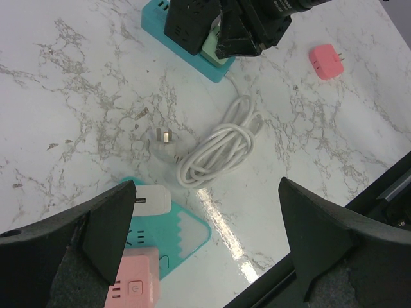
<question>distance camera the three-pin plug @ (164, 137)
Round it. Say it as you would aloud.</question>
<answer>Thirty-five centimetres</answer>
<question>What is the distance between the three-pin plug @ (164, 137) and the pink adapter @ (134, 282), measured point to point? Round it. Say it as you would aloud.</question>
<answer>Nineteen centimetres</answer>
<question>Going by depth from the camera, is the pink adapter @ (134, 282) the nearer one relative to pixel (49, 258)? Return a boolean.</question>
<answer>False</answer>
